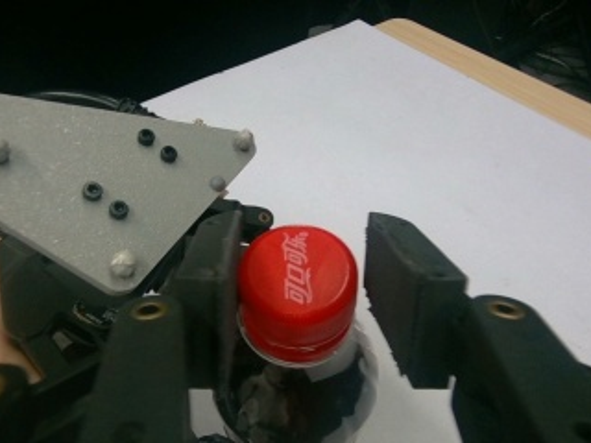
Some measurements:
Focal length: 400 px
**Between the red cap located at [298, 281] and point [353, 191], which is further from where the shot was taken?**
point [353, 191]

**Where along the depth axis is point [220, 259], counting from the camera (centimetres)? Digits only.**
8.2

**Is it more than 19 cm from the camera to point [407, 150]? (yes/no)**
yes

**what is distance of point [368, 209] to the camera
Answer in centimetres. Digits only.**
37.4

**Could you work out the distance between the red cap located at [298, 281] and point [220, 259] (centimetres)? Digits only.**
2.2

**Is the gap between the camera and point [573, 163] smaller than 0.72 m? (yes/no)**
yes

